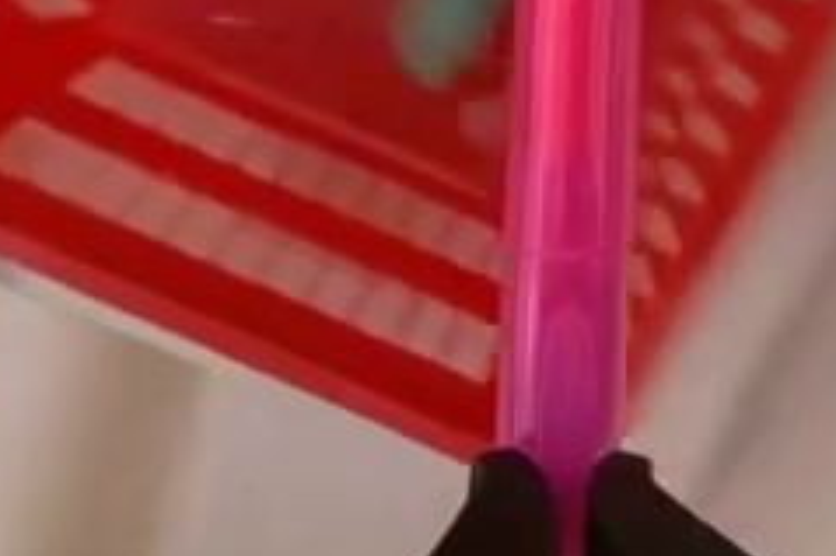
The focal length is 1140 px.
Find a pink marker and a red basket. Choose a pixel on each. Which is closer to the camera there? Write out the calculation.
Pink marker: at (571, 166), depth: about 10.2 cm
Red basket: at (120, 96), depth: about 18.2 cm
Depths: 10.2 < 18.2
Answer: pink marker
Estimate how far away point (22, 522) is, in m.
0.239
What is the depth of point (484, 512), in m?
0.091
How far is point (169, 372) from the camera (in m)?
0.219
